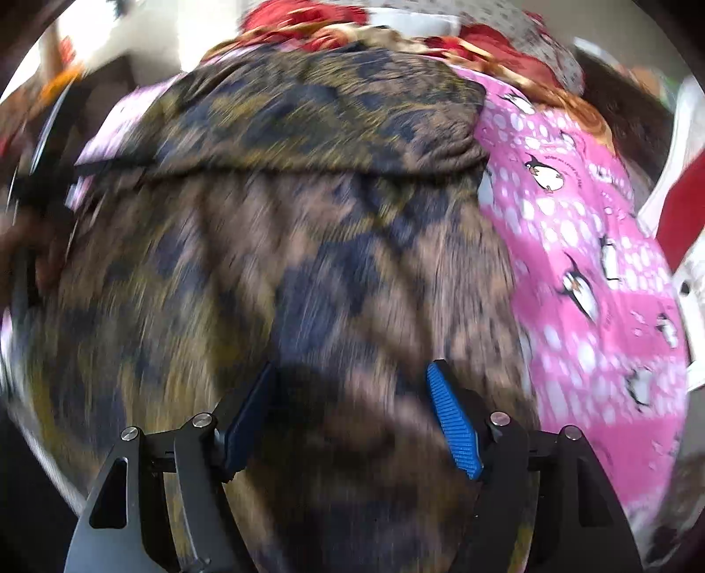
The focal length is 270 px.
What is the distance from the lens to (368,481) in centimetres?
8.8

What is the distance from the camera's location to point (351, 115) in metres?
0.196

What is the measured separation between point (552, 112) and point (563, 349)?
514 millimetres

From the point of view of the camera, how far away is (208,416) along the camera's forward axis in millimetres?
69

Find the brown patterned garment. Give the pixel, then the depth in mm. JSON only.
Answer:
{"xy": [308, 246], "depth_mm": 142}

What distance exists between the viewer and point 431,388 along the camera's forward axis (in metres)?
0.105

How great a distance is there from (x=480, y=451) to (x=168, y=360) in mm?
136

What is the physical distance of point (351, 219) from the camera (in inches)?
5.86

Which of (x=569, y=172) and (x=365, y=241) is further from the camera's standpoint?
(x=569, y=172)

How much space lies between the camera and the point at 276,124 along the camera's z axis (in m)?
0.196

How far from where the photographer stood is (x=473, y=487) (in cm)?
8.4

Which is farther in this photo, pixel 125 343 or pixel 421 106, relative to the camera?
pixel 421 106

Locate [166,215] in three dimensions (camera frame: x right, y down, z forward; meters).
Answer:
(-0.136, -0.058, 0.156)

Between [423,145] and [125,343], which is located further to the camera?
[423,145]

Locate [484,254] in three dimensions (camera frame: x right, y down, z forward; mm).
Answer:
(74, -23, 140)

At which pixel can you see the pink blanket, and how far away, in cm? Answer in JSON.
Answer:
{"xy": [586, 273], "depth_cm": 15.6}

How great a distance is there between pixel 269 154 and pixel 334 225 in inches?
3.59

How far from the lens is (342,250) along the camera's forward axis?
140mm

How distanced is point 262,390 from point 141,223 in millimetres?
169
